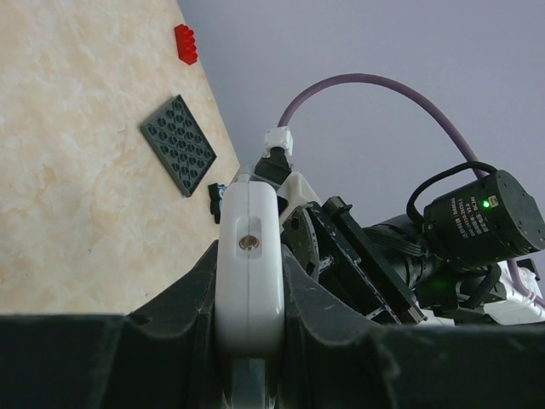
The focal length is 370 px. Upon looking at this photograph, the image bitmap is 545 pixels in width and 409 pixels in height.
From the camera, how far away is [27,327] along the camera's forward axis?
3.2cm

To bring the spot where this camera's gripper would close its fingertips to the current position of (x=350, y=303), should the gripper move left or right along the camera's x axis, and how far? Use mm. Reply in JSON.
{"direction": "right", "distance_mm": 55}

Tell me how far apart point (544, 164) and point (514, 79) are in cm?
15.7

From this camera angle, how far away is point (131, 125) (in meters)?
0.501

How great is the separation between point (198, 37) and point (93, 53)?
348mm

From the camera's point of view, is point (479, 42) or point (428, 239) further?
point (479, 42)

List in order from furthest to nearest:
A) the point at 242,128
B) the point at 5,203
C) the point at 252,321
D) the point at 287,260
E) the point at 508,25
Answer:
the point at 242,128 → the point at 508,25 → the point at 5,203 → the point at 287,260 → the point at 252,321

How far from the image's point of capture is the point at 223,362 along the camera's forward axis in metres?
0.087

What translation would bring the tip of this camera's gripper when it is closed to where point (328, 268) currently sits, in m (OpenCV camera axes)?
(0.042, 0.019, 0.074)

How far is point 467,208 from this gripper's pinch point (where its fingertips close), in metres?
0.168

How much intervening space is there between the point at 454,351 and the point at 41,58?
0.488 m

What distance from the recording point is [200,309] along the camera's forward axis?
0.270ft

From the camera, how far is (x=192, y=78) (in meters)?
0.686

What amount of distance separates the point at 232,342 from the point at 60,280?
0.342 meters

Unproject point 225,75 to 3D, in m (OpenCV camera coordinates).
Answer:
(-0.102, -0.276, 0.780)

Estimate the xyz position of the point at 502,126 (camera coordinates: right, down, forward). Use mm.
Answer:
(401, -136, 663)

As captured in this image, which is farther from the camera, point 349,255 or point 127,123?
point 127,123

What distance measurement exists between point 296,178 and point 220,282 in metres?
0.193

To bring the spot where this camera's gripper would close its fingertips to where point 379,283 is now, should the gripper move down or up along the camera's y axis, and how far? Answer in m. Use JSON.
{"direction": "down", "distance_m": 0.028}

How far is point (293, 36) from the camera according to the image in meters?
0.715

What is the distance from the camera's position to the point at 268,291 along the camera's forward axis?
0.087 meters

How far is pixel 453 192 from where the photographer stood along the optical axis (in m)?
0.263

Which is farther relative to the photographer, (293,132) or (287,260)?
(293,132)

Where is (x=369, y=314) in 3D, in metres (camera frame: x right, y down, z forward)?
(0.054, 0.062, 0.211)

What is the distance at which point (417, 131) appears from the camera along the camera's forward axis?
2.307 feet

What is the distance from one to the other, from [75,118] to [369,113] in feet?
1.706

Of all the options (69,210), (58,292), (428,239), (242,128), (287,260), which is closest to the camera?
(287,260)
